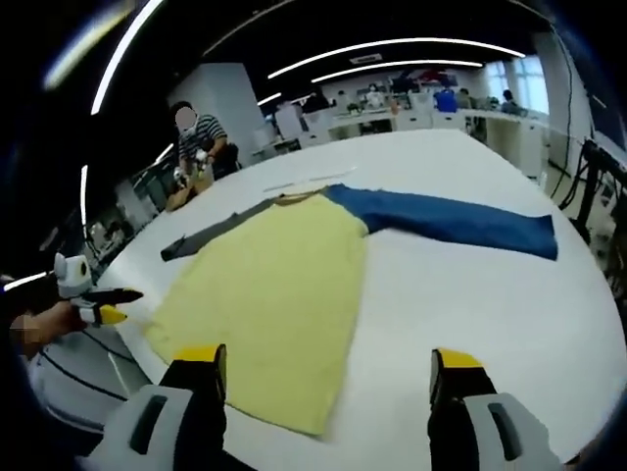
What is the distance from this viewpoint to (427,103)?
1.63 meters

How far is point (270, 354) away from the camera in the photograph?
6.85 inches

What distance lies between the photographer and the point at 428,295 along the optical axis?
17.5cm

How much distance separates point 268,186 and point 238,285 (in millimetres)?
447

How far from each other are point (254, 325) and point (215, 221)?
456 millimetres

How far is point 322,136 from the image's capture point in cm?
216.4

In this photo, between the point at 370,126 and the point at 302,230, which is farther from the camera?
the point at 370,126

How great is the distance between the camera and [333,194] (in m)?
0.41

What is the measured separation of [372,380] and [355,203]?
281mm

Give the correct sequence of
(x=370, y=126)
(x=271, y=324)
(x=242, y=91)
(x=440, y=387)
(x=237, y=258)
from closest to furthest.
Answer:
(x=440, y=387)
(x=271, y=324)
(x=237, y=258)
(x=242, y=91)
(x=370, y=126)

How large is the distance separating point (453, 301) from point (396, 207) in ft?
0.58

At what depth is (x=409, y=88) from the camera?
3.87 m

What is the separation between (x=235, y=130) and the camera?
234.7cm

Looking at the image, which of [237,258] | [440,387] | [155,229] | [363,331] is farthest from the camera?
[155,229]

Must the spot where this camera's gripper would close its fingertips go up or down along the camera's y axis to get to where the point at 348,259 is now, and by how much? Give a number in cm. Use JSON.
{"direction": "up", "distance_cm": 4.7}

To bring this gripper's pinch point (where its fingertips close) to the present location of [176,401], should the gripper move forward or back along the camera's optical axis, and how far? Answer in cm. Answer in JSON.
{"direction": "back", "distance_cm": 8.1}

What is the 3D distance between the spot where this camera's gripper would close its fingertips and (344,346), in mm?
43

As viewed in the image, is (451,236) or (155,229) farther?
(155,229)

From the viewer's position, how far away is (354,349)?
0.16 m

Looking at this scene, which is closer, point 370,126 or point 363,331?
point 363,331

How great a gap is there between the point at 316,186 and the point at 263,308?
13.76 inches

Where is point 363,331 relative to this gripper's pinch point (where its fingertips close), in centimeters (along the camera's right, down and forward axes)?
(2.4, 1.3, 4.2)

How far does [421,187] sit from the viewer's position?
1.125 ft

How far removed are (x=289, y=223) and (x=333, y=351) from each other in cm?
25.7

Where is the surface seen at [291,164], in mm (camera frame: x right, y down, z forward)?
(-138, -377, 825)

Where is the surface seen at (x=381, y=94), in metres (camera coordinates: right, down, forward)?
(1.582, -4.321, 4.315)

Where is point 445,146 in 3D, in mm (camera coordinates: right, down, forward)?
(392, -342, 523)
